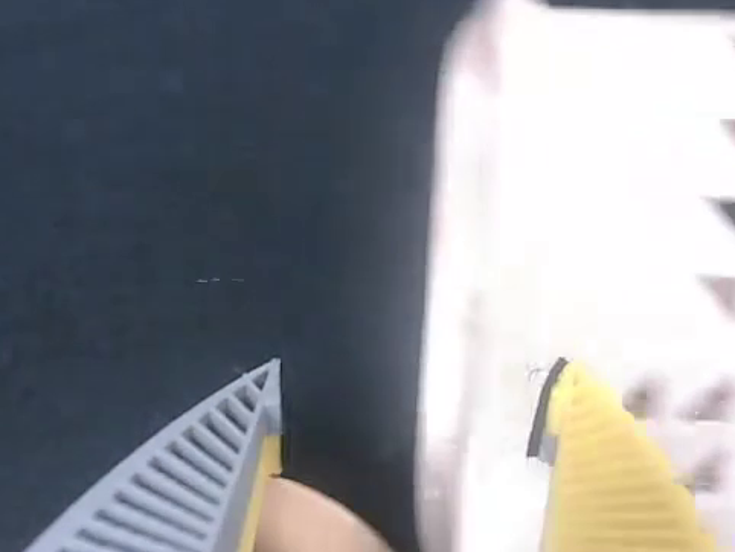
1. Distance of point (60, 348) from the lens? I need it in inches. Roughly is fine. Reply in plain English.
Point (60, 348) has a depth from the camera of 8 in.
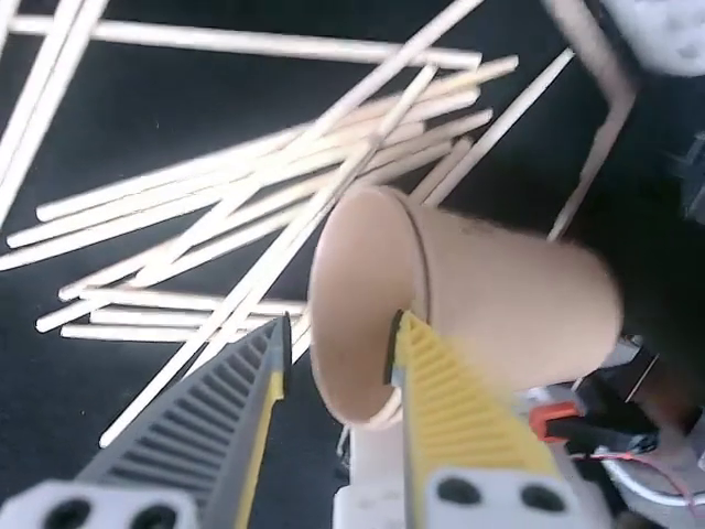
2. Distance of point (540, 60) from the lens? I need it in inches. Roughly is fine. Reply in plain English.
Point (540, 60) has a depth from the camera of 7 in.
